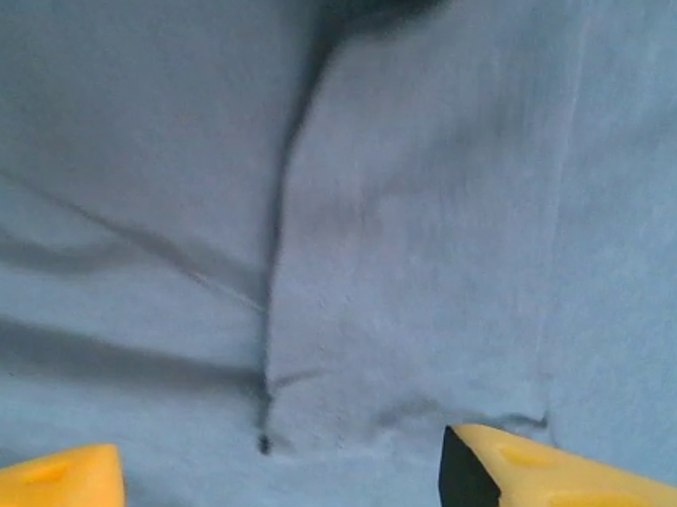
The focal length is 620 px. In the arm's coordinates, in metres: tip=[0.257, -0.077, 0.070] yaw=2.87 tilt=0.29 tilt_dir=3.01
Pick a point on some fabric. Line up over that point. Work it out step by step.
Fabric: pixel (204, 160)
Going straight down, the gripper lands at: (208, 277)
Error right in the image ≈ 0.001 m
Error up in the image ≈ 0.028 m
Image right, in the arm's axes = (cos(yaw), sin(yaw)) = (cos(2.87), sin(2.87)) = (-0.963, 0.268)
Image up, in the arm's axes = (-sin(yaw), cos(yaw)) = (-0.268, -0.963)
Move = error right * image right + error up * image up = 0.001 * (-0.963, 0.268) + 0.028 * (-0.268, -0.963) = (-0.008, -0.027) m
Target = tip + move = (0.257, -0.077) + (-0.008, -0.027) = (0.249, -0.104) m
Length of the move = sqrt((-0.008)^2 + (-0.027)^2) = 0.028 m
Lined up already (within 0.02 m)? 0.028 >= 0.02, so no
